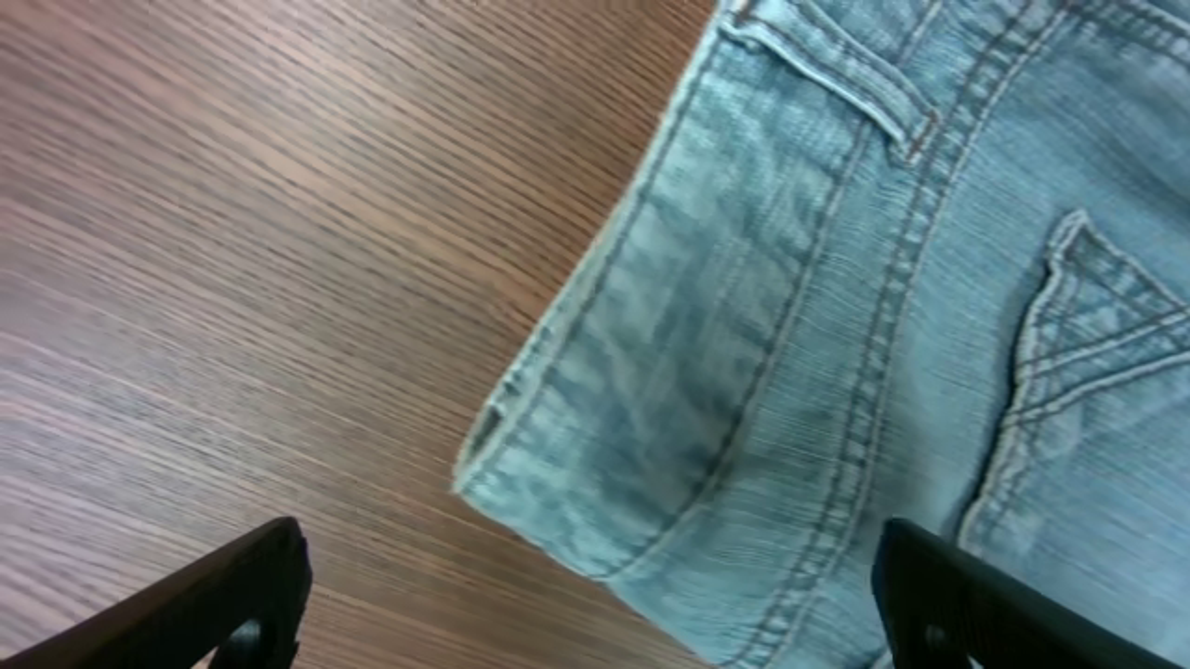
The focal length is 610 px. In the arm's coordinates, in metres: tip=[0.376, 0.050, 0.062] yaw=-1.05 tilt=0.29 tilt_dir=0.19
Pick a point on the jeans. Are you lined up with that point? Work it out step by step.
Jeans: at (512, 437)
Spot straight below the gripper: (582, 500)
Error right in the image ~ -0.012 m
Error up in the image ~ 0.013 m
Image right, in the arm's axes = (cos(yaw), sin(yaw)) = (cos(-1.05), sin(-1.05)) = (0.498, -0.867)
Image up, in the arm's axes = (-sin(yaw), cos(yaw)) = (0.867, 0.498)
Move = error right * image right + error up * image up = -0.012 * (0.498, -0.867) + 0.013 * (0.867, 0.498) = (0.005, 0.017) m
Goal = tip + move = (0.376, 0.050) + (0.005, 0.017) = (0.381, 0.067) m
Length of the move = sqrt(0.005**2 + 0.017**2) = 0.018 m
Lined up (within 0.02 m)? 0.018 < 0.02, so yes
